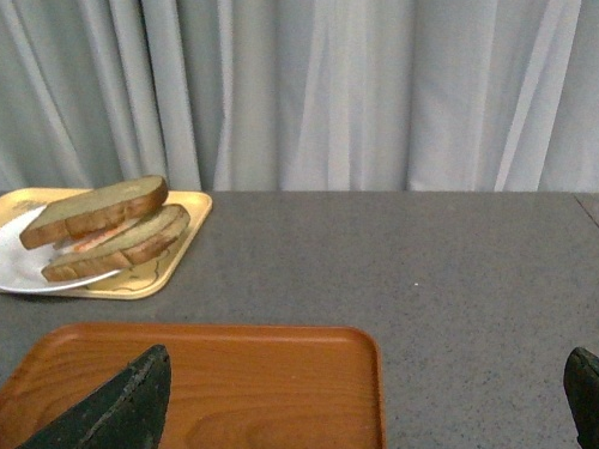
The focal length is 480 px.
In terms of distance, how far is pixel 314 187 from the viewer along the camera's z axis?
2.278 ft

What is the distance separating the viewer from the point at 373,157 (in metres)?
0.681

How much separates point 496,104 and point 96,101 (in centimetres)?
53.0

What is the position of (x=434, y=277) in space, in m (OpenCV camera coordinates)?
(0.146, 0.057, 0.508)

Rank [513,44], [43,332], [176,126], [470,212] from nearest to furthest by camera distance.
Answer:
[43,332] < [513,44] < [470,212] < [176,126]

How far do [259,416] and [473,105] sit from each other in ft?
1.455

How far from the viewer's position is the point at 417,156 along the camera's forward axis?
0.653 meters

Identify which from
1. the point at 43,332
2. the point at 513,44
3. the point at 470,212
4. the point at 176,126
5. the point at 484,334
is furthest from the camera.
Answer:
the point at 176,126

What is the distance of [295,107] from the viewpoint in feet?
2.048

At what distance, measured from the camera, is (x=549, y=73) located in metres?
0.558

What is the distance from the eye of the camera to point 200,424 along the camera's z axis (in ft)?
1.180

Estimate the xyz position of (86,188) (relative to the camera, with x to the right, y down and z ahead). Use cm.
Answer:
(-32.0, -5.3, 74.3)

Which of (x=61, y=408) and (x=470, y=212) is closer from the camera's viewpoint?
(x=61, y=408)

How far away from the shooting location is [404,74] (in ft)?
2.031

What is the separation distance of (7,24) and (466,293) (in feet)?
2.077

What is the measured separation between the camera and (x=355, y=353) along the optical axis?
41.6 centimetres

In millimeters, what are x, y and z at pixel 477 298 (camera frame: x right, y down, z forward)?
(182, 76, 475)

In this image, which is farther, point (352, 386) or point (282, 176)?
point (282, 176)

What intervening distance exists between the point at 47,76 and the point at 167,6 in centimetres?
20.3

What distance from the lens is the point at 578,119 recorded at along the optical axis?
0.593m

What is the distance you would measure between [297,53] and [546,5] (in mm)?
282

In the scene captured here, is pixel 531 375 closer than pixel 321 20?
Yes

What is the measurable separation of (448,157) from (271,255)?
10.87 inches
